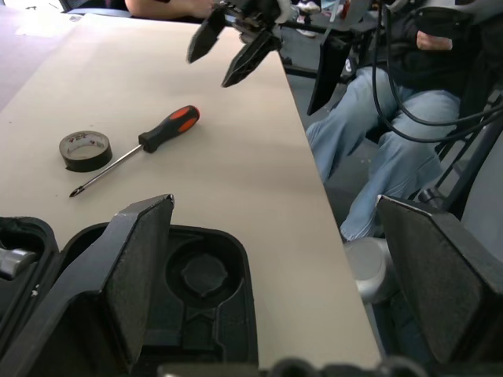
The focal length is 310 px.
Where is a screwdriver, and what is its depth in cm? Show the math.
Position in the image: (184, 118)
Opposite edges: (69, 195), (197, 110)
Size in the image = sqrt((197 - 69)**2 + (195 - 110)**2) = 154 px
Real size ~ 18.3 cm
Depth = focal length * real size / size in the image = 310 * 18.3 / 154 = 36.8 cm
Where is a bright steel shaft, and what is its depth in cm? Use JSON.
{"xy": [130, 153], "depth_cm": 35.3}
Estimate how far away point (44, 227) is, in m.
0.245
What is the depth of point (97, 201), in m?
0.304
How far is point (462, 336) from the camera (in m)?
0.065
